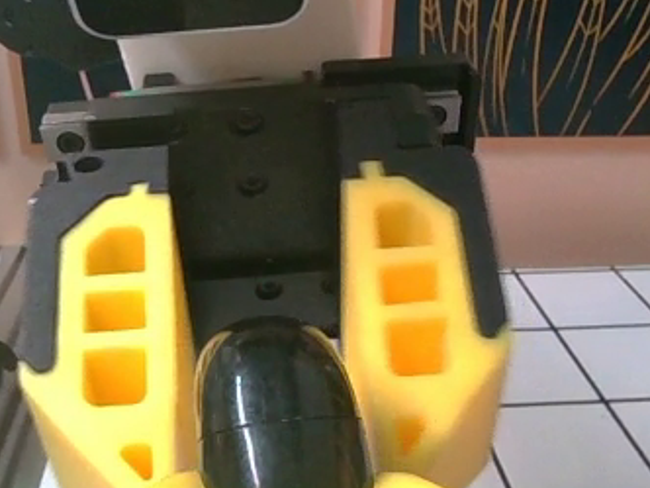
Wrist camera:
[request] Give the depth of the spot at pixel [553, 32] relative to the camera. (Unit: inches) Tell me briefly.
[reply] Roughly 29.6 in from the viewpoint.
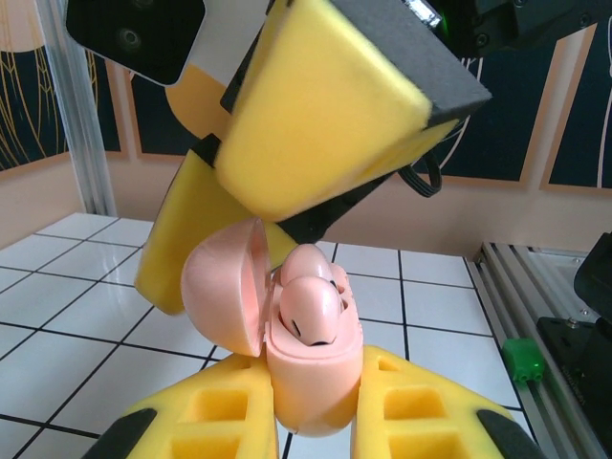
[request] Give the depth of the spot at pixel [468, 84] relative to the camera. (Unit: inches) Tell me briefly.
[reply] Roughly 3.5 in from the viewpoint.
